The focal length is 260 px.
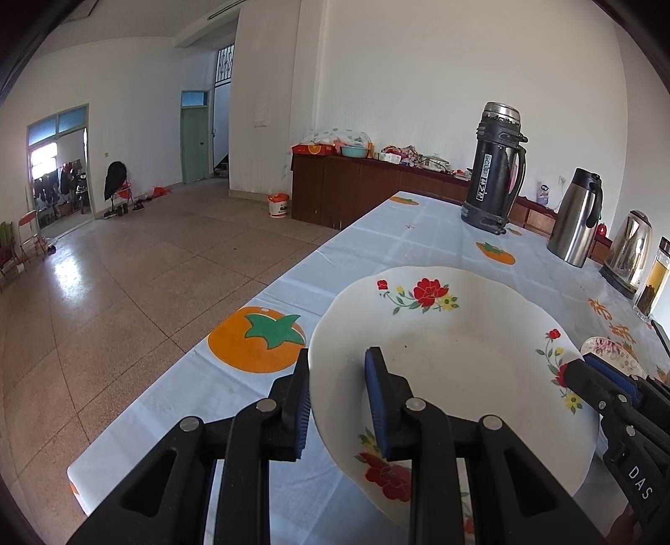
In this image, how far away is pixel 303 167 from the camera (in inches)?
97.02

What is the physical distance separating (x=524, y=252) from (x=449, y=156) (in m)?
2.199

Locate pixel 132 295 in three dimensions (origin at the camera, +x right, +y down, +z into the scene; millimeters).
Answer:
(-1542, 47, 1481)

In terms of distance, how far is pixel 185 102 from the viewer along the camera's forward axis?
3.674 m

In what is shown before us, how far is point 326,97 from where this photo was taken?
236.8 centimetres

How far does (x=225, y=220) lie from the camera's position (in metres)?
2.758

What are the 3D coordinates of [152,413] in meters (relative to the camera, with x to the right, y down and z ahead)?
(-0.133, 0.089, 0.133)

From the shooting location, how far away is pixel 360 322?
0.465 feet

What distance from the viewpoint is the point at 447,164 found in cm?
211.7

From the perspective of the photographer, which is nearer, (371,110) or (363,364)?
(363,364)

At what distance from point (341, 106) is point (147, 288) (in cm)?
264.1

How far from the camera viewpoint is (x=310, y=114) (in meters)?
2.518

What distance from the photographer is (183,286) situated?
1643 mm

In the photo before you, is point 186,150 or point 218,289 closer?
point 218,289

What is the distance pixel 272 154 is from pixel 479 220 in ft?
10.510

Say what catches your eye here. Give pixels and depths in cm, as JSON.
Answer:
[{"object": "black flask", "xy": [496, 168], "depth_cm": 47.1}, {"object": "red-flowered plate", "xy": [457, 361], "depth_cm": 14.7}]

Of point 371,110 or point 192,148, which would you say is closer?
point 371,110

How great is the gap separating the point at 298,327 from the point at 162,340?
4.534 feet
